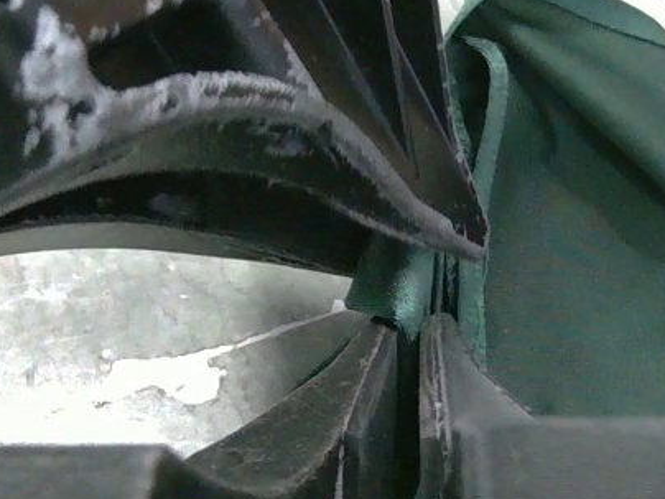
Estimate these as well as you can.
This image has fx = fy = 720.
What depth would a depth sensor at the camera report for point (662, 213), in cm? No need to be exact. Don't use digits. Eighteen centimetres
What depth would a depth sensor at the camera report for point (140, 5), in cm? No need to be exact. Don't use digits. Six centimetres
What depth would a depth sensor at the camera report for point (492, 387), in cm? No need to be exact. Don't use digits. Ten centimetres
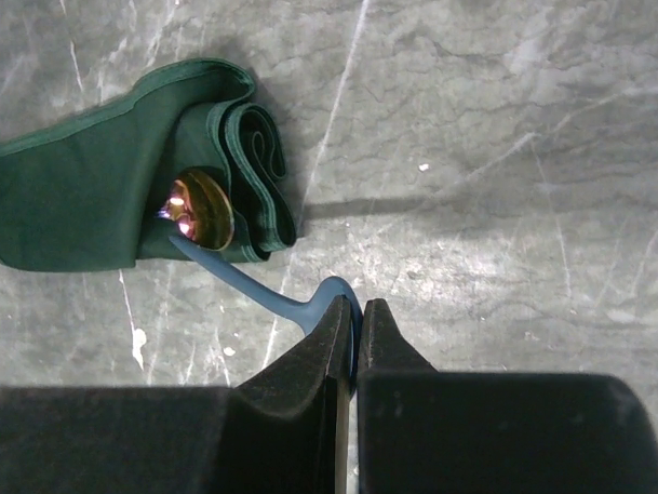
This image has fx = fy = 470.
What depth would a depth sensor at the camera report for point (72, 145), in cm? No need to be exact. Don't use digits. Twenty-eight centimetres
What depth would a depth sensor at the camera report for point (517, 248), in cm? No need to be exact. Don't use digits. Nineteen centimetres
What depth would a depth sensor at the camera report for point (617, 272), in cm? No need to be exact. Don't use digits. Seventeen centimetres
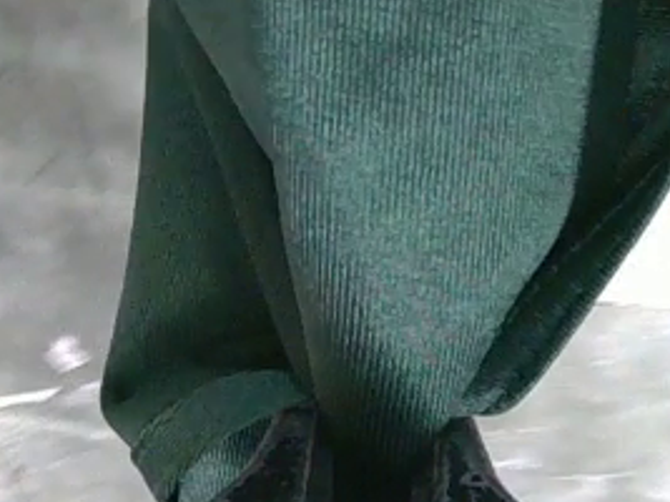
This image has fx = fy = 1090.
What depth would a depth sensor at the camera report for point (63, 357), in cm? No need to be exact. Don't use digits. Twenty-five centimetres
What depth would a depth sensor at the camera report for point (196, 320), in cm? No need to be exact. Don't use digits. Fifteen centimetres
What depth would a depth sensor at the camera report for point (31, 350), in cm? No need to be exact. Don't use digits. Twenty-four centimetres
